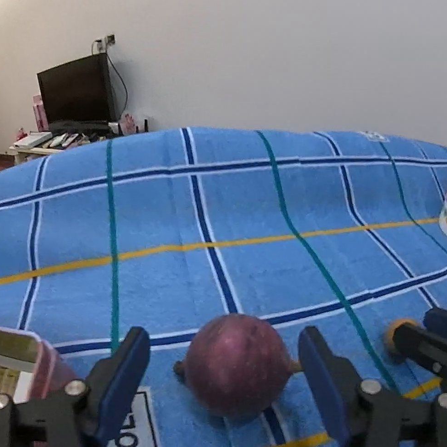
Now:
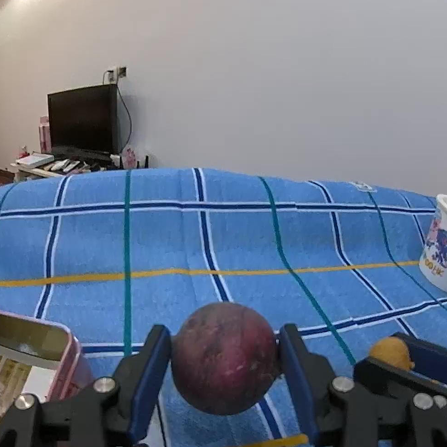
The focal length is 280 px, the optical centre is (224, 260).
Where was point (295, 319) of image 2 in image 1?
[303, 296]
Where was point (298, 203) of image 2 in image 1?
[302, 158]
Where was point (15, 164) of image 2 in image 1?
[13, 146]
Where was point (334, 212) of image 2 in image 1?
[343, 165]
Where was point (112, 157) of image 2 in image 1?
[110, 125]
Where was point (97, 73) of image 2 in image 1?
[85, 45]
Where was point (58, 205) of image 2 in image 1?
[38, 189]
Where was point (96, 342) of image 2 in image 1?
[83, 339]
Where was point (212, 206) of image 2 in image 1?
[204, 168]
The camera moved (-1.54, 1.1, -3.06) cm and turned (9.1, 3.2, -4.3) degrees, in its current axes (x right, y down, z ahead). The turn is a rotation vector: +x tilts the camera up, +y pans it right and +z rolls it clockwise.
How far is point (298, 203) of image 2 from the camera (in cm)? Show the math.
Same point in image 1: (302, 158)
Lens distortion: too large to triangulate
Depth by eye ≈ 30.8 cm
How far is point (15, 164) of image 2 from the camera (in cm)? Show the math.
Same point in image 1: (13, 146)
Lens distortion: too large to triangulate
Depth by eye ≈ 166.4 cm
